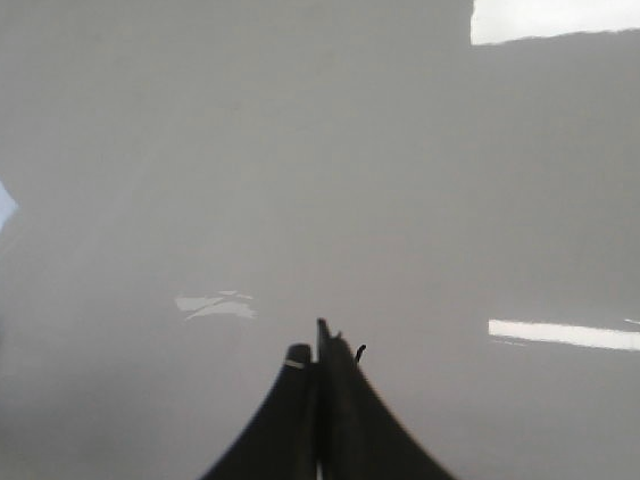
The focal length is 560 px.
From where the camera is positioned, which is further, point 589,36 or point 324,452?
point 589,36

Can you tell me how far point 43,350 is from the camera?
563mm

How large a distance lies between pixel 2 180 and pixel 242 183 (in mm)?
302

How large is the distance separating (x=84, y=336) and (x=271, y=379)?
0.206 metres

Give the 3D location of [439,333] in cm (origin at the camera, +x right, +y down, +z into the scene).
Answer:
(9.1, 7.2, 43.3)

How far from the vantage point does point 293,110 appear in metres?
0.523

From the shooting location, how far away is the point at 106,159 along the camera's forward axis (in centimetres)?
58.6

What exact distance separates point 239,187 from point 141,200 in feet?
0.359

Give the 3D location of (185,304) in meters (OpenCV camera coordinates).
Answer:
(-0.124, 0.060, 0.519)

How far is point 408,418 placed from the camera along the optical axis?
428 millimetres

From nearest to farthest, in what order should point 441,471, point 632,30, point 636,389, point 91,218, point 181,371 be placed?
point 441,471 < point 636,389 < point 632,30 < point 181,371 < point 91,218

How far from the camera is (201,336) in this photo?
506 millimetres

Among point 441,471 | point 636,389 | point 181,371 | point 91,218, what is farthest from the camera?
point 91,218

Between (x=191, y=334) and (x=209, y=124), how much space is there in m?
0.205

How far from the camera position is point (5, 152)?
63.4 cm

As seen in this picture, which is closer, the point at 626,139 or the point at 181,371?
the point at 626,139

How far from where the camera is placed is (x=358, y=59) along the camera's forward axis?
0.510 metres

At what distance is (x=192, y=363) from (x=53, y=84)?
36.4 cm

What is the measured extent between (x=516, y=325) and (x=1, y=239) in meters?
0.533

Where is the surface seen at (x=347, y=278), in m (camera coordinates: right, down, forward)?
(0.023, 0.032, 0.469)

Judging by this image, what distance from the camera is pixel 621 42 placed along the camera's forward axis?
0.434 metres

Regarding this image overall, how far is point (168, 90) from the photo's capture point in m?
0.577
